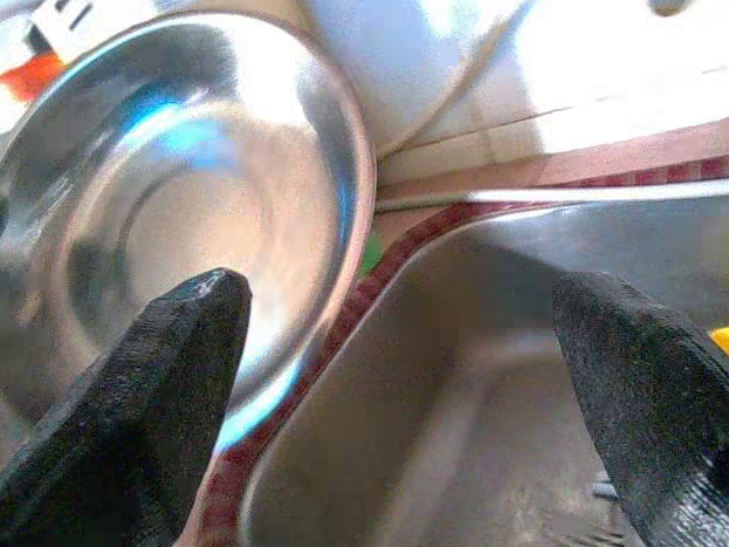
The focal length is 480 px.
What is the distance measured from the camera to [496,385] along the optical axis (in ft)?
1.37

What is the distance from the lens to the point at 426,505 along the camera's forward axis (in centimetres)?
35.2

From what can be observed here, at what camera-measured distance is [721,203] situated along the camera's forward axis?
0.952 feet

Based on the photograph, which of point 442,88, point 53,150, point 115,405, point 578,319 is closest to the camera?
point 115,405

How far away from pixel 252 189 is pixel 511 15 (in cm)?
29.4

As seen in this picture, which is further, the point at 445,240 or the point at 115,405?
the point at 445,240

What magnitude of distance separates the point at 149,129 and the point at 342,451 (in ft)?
0.77

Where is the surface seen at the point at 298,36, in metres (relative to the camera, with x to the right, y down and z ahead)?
(-0.023, -0.082, 0.162)

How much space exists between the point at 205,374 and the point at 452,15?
0.40m

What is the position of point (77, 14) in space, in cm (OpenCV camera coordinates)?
(-22.0, -19.9, 35.8)

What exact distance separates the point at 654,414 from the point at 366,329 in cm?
29.0

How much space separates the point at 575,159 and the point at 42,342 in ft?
1.25

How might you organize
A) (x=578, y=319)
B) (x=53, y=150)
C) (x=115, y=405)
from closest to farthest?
(x=115, y=405), (x=578, y=319), (x=53, y=150)

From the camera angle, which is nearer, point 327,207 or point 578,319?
point 578,319

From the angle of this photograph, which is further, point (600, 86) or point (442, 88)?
point (442, 88)

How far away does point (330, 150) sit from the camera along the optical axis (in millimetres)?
159

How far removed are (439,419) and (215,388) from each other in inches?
13.70

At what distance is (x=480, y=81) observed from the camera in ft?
1.34

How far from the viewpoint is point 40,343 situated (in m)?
0.18

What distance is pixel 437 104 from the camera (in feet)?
1.44

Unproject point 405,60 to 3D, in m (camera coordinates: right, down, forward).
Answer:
(0.037, -0.196, 0.431)

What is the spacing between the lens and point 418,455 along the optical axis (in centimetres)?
37.8

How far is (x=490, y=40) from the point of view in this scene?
38.2 cm
